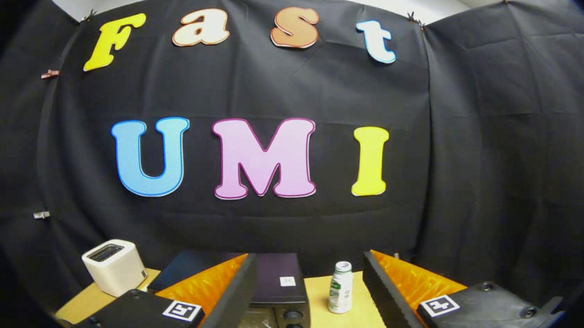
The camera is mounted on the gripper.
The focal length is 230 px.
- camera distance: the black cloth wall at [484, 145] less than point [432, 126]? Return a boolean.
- True
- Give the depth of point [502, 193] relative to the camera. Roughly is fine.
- 67 cm
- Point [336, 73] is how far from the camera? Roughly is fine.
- 91 cm
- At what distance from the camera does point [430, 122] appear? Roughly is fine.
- 102 cm
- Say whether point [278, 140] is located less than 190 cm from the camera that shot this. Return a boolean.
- True
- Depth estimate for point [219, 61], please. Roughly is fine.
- 80 cm
